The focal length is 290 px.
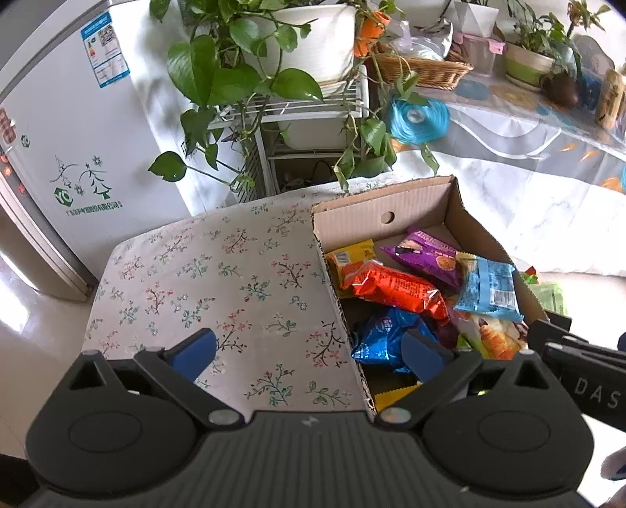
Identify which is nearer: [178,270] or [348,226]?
[348,226]

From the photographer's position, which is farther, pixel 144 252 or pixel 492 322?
pixel 144 252

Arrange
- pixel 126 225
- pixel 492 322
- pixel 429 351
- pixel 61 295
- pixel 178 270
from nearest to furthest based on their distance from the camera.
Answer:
pixel 429 351, pixel 492 322, pixel 178 270, pixel 126 225, pixel 61 295

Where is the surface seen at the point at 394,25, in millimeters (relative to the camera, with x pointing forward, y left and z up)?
(336, -136, 379)

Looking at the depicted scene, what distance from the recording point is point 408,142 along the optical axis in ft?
1.417

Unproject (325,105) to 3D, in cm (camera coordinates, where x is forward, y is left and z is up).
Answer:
(35.6, -2.2, 21.4)

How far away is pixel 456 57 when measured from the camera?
40.9 cm

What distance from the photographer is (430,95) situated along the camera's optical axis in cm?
39.3

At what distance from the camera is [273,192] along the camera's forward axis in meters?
0.725

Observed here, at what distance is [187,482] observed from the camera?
37 mm

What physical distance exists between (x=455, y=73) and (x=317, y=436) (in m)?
0.543

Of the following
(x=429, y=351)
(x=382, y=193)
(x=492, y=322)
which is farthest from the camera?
(x=382, y=193)

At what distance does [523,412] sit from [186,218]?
51.5cm

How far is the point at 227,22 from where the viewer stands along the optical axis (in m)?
0.237

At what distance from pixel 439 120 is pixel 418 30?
12.39 inches

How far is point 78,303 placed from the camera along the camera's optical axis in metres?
0.737

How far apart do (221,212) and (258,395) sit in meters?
0.320

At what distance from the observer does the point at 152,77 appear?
0.306 m

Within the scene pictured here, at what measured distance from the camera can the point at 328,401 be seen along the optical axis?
0.847ft

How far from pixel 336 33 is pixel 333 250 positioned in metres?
0.299

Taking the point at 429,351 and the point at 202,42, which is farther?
the point at 202,42

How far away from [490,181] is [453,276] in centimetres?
33.3

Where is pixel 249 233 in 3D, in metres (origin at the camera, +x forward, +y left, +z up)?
(0.431, 0.090, 0.045)
